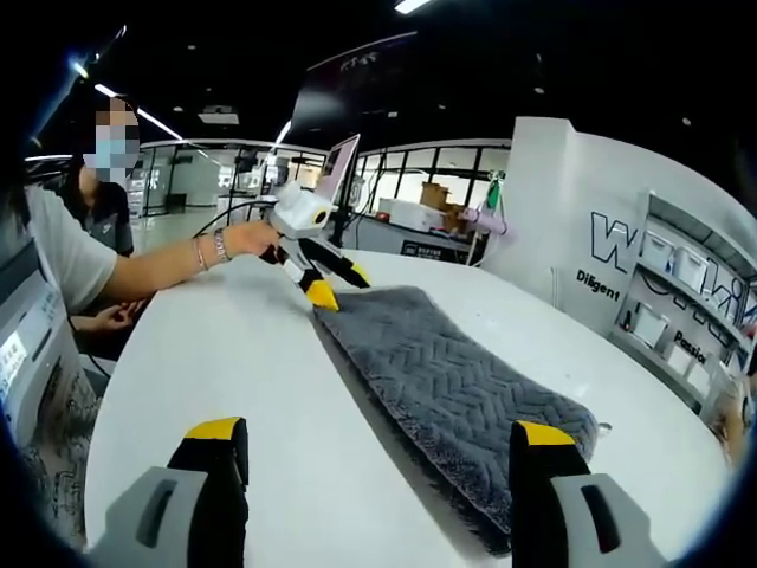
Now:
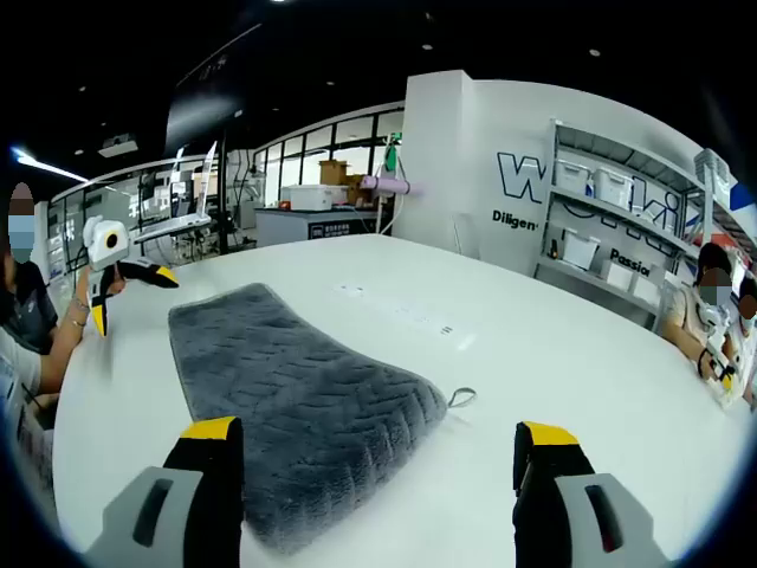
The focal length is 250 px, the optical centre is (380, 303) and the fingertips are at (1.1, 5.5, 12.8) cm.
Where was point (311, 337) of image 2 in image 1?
[491, 358]
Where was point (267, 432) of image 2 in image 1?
[488, 440]
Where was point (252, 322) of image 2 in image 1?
[424, 327]
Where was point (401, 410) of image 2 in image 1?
[584, 430]
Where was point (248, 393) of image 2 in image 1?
[455, 400]
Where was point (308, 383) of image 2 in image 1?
[503, 399]
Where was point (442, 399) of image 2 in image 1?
[597, 428]
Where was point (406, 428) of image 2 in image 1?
[589, 447]
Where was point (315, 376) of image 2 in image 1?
[507, 394]
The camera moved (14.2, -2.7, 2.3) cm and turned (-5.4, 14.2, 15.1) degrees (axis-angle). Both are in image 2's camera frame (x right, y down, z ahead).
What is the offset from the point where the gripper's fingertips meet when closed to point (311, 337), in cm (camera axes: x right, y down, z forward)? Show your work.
Same point in image 1: (491, 358)
Lens distortion: too large to triangulate
Estimated depth ~ 27.0 cm
Right of the camera ~ -7.7 cm
Down from the camera ~ 3.8 cm
Offset = (right, down, depth) - fingertips = (-7.7, 3.8, 27.0) - (1.1, 5.5, 12.8) = (-8.8, -1.7, 14.2) cm
Between the fingers? no
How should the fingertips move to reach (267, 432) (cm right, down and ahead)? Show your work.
Same point in image 1: (488, 440)
Lens distortion: too large to triangulate
Estimated depth ~ 14.9 cm
Right of the camera ~ -8.1 cm
Down from the camera ~ 9.2 cm
Offset = (right, down, depth) - fingertips = (-8.1, 9.2, 14.9) - (1.1, 5.5, 12.8) = (-9.2, 3.7, 2.1) cm
Between the fingers? no
